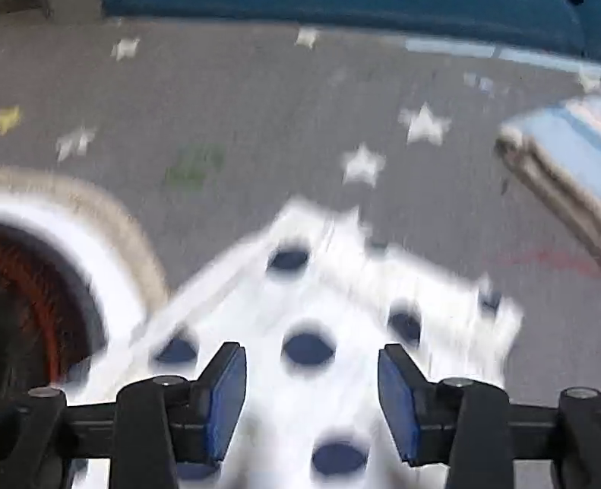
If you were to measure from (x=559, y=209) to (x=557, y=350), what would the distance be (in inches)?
3.39

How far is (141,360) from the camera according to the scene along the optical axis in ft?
0.740

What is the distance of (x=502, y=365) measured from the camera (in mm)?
219

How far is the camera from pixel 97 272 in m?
0.268

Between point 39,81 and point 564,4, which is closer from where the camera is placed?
point 39,81

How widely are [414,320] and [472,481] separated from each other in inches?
6.45

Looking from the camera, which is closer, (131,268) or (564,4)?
(131,268)

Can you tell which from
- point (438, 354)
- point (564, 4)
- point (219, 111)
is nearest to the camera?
point (438, 354)

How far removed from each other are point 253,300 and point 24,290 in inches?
4.86

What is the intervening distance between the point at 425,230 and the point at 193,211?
11.8 centimetres

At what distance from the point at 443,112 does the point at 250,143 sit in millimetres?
119

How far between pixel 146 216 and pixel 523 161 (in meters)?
0.204

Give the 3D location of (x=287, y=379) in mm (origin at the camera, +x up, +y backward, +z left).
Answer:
(-52, -216, 5)

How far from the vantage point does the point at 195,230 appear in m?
0.280

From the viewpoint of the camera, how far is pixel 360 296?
0.238 meters

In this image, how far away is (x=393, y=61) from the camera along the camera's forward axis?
0.372 meters

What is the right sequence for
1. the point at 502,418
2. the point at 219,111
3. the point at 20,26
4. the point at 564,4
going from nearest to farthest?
the point at 502,418
the point at 219,111
the point at 20,26
the point at 564,4

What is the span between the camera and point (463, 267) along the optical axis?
25.4cm

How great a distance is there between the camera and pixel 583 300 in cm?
23.6

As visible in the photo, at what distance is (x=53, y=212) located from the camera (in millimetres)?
297

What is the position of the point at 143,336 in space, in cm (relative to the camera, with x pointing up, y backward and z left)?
(-4.0, -23.4, 6.7)

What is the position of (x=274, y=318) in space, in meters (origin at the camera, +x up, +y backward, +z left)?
(-0.031, -0.233, 0.011)

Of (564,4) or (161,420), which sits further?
(564,4)
